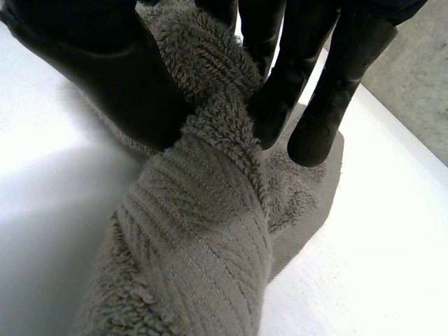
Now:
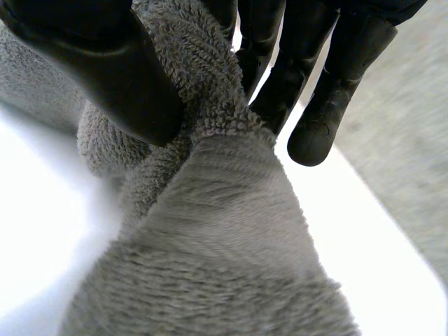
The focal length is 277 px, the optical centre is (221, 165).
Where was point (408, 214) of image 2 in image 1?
out of view
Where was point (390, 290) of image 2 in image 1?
out of view
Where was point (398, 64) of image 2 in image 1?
out of view
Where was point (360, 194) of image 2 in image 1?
out of view
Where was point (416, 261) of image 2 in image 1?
out of view
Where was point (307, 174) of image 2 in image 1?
[407, 166]
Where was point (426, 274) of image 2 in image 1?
out of view
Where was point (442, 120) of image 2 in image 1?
out of view
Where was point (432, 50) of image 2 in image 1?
out of view
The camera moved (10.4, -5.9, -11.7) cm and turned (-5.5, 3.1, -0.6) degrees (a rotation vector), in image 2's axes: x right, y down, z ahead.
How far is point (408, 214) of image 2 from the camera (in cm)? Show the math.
Same point in image 1: out of view, so can't triangulate
Depth by eye ≈ 66.3 cm
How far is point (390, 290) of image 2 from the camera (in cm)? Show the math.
Same point in image 1: out of view, so can't triangulate
Depth by eye ≈ 51.9 cm
